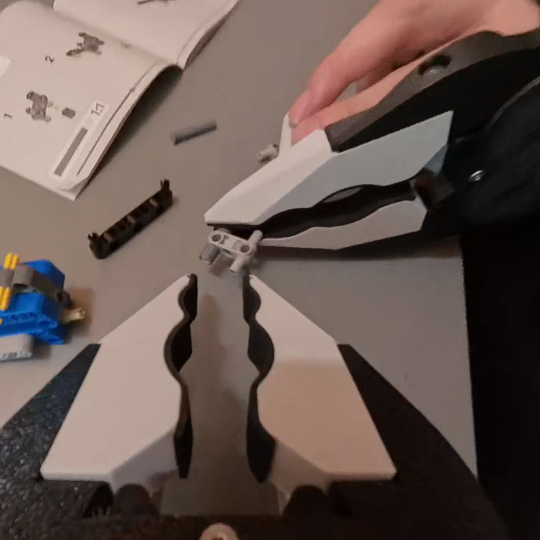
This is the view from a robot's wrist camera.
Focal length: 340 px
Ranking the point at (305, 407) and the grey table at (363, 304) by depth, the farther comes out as the grey table at (363, 304).
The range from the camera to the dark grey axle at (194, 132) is 217 millimetres.
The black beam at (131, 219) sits 173 millimetres from the camera.
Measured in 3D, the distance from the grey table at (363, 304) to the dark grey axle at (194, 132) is 145 millimetres.
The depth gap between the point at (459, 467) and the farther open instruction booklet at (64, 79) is 133 millimetres.
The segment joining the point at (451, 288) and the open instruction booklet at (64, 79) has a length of 256 millimetres.
